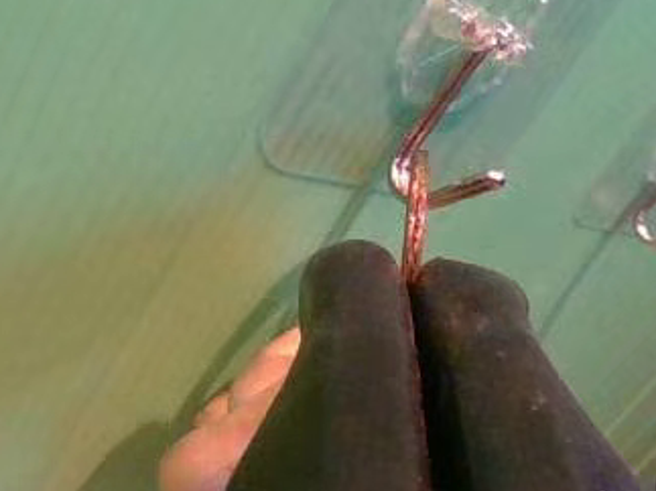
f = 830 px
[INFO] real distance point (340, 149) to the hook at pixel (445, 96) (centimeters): 1.8
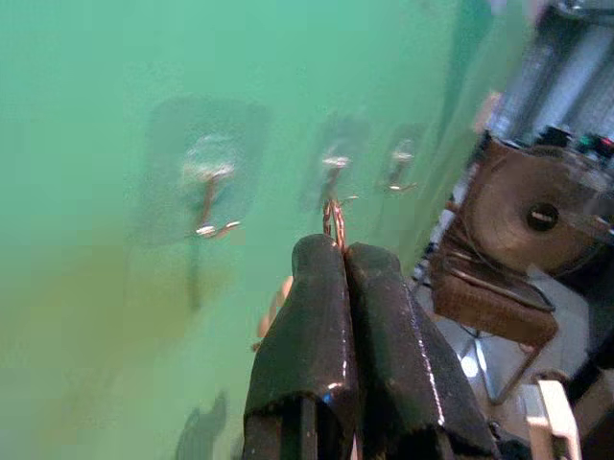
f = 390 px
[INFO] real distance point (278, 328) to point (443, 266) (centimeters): 96.6
